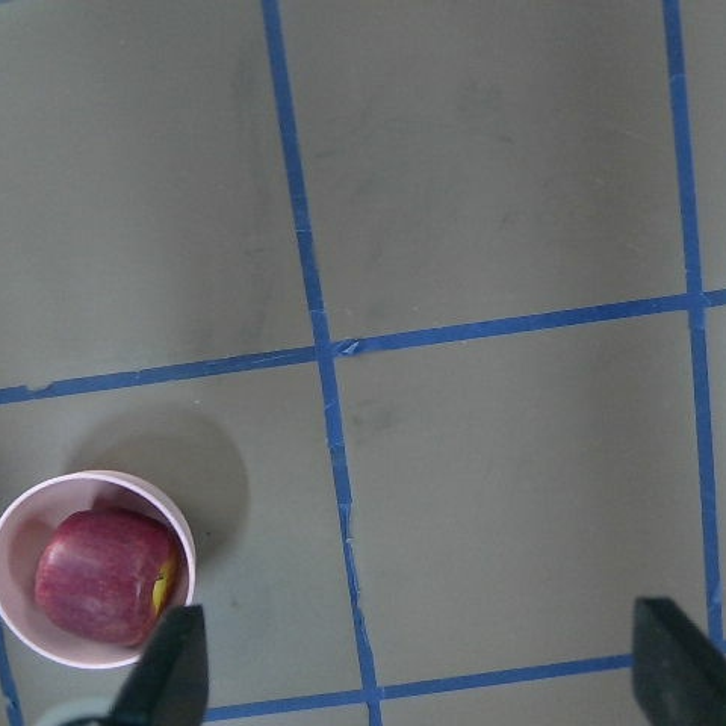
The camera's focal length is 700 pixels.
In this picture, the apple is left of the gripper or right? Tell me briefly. Left, judging by the image.
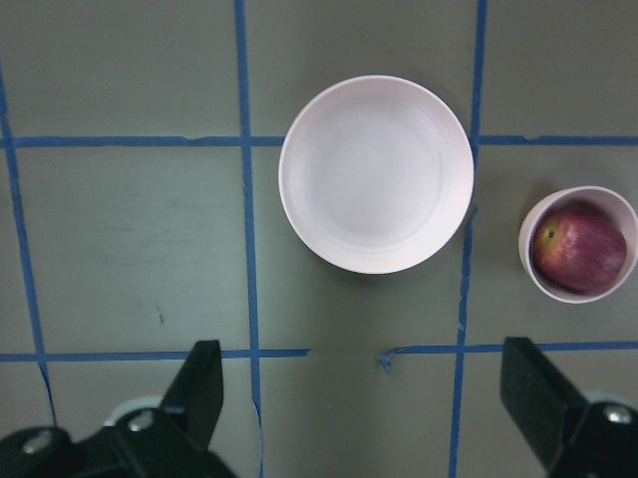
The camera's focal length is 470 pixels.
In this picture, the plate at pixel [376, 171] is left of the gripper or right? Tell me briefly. Right, judging by the image.
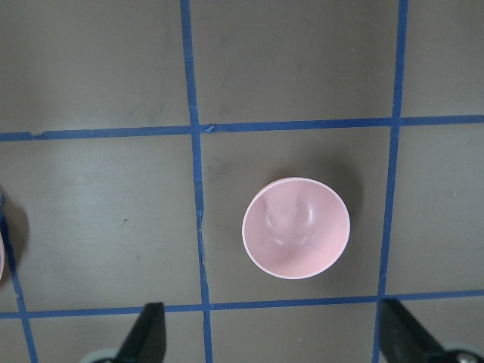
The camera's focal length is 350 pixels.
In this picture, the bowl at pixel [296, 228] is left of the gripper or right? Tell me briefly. Right, judging by the image.
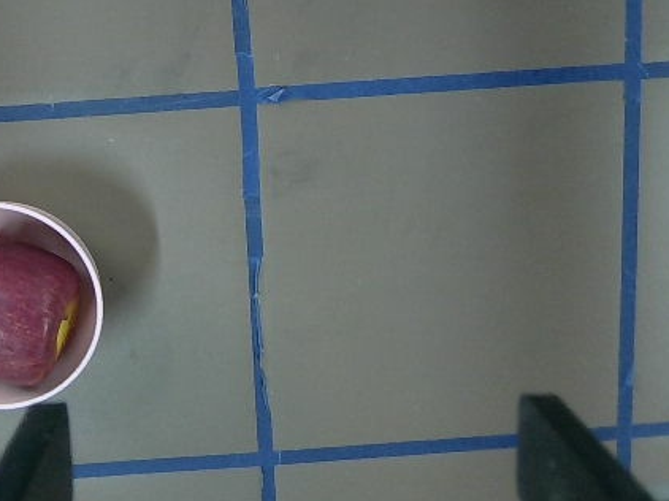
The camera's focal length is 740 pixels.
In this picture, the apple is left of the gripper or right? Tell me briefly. Left, judging by the image.
